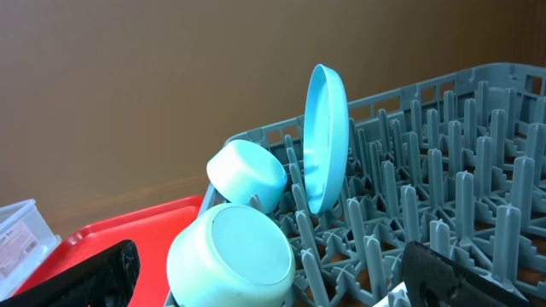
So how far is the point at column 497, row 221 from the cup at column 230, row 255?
8.4 inches.

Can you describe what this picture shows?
Two light blue cups or bowls and a light blue plate rest in a grey dish rack with upright pegs, with a red tray to the left and dark gripper fingers at the bottom edge.

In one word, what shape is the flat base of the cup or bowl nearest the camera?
Round

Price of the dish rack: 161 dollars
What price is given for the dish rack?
161 dollars

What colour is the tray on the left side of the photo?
Bright red

